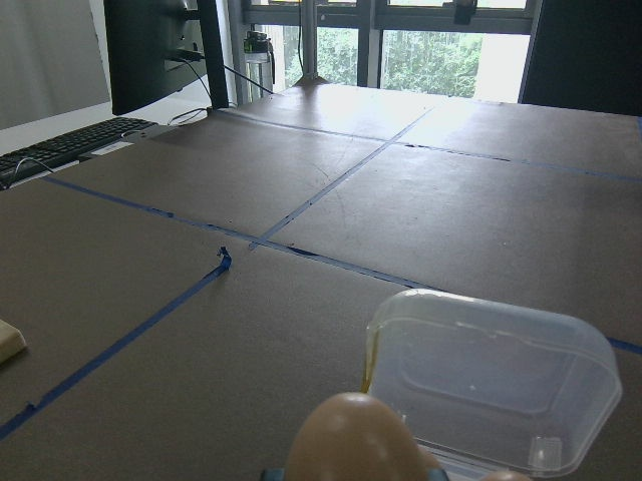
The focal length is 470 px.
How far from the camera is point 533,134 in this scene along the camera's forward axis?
865 millimetres

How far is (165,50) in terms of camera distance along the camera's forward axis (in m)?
0.977

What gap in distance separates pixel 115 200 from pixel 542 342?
1.875 ft

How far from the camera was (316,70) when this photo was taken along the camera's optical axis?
4.369 feet

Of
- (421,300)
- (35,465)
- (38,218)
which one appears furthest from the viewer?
(38,218)

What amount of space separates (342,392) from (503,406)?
4.69 inches

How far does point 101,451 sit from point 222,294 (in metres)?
0.173

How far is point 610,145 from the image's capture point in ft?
2.655

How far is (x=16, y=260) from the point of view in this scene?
0.497 meters

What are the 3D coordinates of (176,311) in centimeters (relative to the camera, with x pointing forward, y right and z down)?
(41.6, -13.0, 6.1)

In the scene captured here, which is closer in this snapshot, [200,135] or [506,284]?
[506,284]

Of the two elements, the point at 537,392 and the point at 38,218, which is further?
the point at 38,218

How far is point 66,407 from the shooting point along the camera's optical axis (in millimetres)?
324

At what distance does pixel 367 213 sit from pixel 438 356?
36.9 cm

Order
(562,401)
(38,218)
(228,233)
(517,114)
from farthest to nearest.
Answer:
1. (517,114)
2. (38,218)
3. (228,233)
4. (562,401)

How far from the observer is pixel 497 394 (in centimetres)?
24.0

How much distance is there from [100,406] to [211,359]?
0.268ft

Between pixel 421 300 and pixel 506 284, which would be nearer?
pixel 421 300

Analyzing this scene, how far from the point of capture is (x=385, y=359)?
0.232 m

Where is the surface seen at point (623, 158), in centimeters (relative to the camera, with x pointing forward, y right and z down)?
(74.9, 48.6, -13.6)

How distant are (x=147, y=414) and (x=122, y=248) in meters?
0.248

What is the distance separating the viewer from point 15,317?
41.2cm

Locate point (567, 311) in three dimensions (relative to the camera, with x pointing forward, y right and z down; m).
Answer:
(0.412, 0.217, 0.060)
